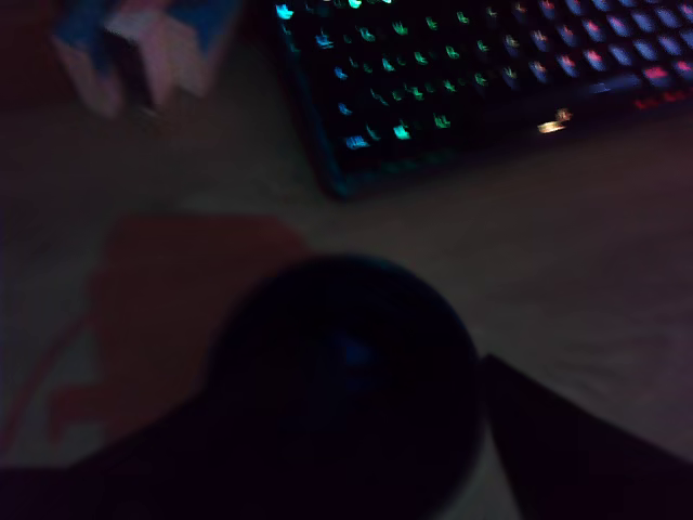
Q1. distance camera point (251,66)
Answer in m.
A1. Its depth is about 0.283 m.

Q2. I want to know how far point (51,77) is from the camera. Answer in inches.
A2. Close to 9.4 in.

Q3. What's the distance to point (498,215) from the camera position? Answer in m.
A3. Point (498,215) sits about 0.279 m away.

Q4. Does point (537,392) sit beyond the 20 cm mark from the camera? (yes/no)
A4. no

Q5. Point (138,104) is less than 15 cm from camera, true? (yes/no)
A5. no

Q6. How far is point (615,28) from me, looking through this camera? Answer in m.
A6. Depth: 0.288 m.

